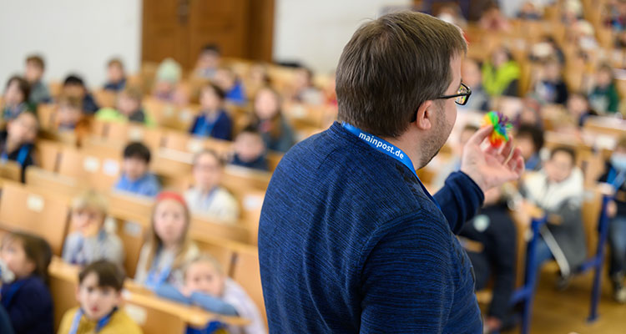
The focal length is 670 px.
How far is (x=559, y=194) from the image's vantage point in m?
3.92

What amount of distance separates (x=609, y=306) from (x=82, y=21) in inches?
243

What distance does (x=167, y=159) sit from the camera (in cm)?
459

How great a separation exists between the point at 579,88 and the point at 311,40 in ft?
13.5

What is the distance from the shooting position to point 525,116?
5391 mm

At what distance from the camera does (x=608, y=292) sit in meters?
4.36

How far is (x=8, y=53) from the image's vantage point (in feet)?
22.7

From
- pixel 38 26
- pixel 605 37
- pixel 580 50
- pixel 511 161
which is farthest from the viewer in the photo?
pixel 605 37

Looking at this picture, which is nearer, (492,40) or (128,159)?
(128,159)

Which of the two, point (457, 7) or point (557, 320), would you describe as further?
point (457, 7)

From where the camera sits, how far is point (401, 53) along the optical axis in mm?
899

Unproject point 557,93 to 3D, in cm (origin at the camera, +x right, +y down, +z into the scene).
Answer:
(272, -82, 743)

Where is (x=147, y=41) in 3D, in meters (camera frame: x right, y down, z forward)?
(-2.07, -1.57, 8.34)

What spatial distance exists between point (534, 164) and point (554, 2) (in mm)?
8647

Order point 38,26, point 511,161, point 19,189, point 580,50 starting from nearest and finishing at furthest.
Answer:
1. point 511,161
2. point 19,189
3. point 38,26
4. point 580,50

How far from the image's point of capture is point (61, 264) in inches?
122

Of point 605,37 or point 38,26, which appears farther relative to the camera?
point 605,37

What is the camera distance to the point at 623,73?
8500 millimetres

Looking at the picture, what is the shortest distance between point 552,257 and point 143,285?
2.28 meters

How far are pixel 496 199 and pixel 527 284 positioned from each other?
21.1 inches

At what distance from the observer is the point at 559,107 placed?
661 centimetres

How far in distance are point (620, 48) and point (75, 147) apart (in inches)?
341

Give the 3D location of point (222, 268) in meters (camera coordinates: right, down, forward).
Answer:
(-0.40, 0.45, 2.96)
